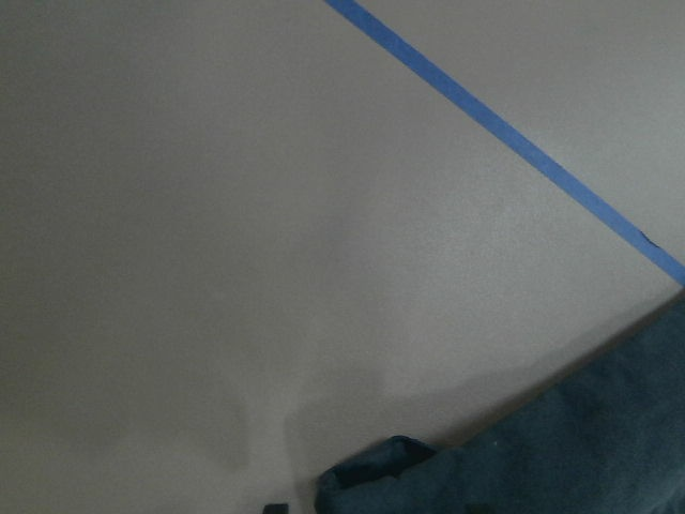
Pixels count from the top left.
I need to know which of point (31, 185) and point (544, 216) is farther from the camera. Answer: point (544, 216)
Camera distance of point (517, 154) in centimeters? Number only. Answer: 23.7
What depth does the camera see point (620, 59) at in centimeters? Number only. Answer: 26.8
